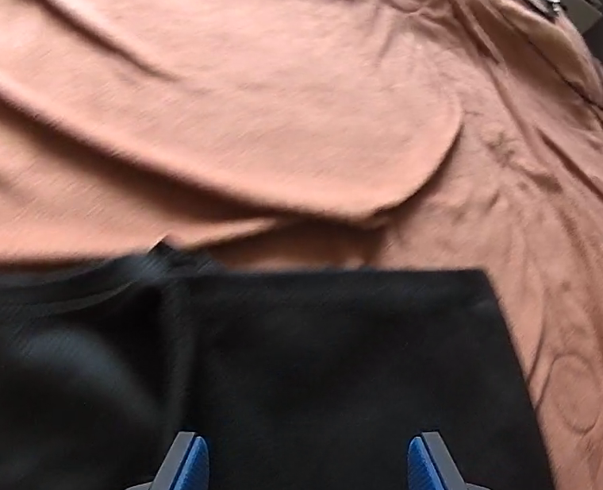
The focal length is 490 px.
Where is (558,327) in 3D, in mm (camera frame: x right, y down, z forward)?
(166, 48, 281)

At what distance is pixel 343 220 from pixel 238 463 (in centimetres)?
12.4

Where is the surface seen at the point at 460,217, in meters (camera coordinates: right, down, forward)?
(0.098, -0.019, 0.292)

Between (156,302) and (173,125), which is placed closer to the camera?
(156,302)

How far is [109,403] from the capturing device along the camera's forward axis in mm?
146

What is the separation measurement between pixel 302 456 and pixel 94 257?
0.11 m

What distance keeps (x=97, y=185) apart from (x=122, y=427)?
110 millimetres

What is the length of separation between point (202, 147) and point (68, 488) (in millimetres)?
170

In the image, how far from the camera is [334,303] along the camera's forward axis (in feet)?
0.68

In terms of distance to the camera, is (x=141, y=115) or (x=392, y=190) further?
(x=392, y=190)

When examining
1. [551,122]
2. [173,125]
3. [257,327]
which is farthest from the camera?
[551,122]

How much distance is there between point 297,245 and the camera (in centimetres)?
22.7

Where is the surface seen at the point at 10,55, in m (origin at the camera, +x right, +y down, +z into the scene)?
(-0.160, -0.112, 0.226)

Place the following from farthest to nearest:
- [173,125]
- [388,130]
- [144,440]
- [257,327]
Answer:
[388,130], [173,125], [257,327], [144,440]

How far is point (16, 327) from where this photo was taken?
0.14 meters

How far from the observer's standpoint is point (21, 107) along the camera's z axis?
0.673 feet

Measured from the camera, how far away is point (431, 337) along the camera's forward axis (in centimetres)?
21.7

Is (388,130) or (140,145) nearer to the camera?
(140,145)

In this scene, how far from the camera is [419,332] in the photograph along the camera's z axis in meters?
0.22

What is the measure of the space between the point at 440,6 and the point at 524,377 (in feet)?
1.21

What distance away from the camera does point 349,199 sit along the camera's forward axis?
24.3 cm

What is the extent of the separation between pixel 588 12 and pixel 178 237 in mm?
1571

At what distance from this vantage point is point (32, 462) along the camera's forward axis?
0.13m
